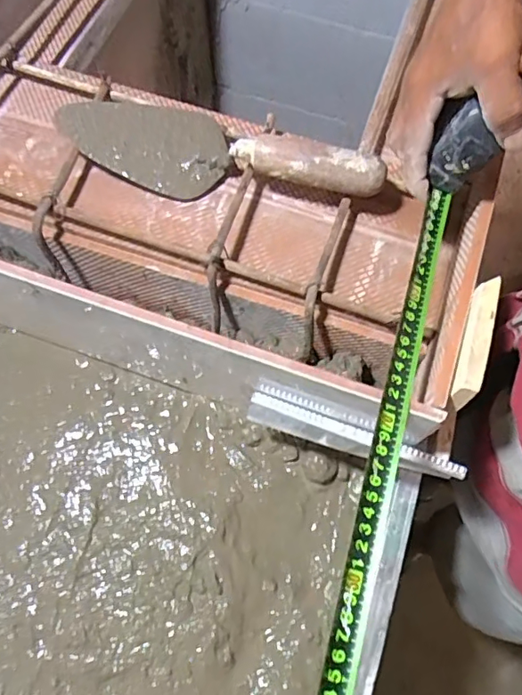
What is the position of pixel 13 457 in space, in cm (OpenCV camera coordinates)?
(-22.9, 10.2, 48.5)

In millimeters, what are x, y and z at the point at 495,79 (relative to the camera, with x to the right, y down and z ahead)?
(145, -166, 324)

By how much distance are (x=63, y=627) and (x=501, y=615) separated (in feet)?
1.59

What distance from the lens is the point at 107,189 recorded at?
0.49m

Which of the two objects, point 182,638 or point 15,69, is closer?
point 182,638

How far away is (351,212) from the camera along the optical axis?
0.48 m

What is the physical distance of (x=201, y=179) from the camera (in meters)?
0.48

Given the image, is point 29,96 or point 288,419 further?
point 29,96

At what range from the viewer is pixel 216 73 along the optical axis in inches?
43.69

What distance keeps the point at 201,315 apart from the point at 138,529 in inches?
8.14

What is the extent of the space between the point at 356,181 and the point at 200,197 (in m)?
0.14

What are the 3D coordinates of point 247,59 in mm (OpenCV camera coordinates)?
(-27, -567, 1029)

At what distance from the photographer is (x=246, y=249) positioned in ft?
1.54

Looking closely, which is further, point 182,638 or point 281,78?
point 281,78

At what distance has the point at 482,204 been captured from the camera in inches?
16.38

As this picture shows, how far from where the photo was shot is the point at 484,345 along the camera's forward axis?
355mm

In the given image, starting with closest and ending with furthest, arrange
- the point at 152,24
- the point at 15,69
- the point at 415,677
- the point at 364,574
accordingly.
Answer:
the point at 364,574, the point at 15,69, the point at 152,24, the point at 415,677

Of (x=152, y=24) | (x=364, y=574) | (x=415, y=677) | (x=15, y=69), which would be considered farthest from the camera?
(x=415, y=677)

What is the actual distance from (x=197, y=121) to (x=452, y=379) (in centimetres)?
33.8

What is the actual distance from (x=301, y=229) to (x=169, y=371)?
0.19m

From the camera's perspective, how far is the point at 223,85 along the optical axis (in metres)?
1.13

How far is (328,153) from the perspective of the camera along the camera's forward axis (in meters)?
0.43

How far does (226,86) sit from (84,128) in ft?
2.46
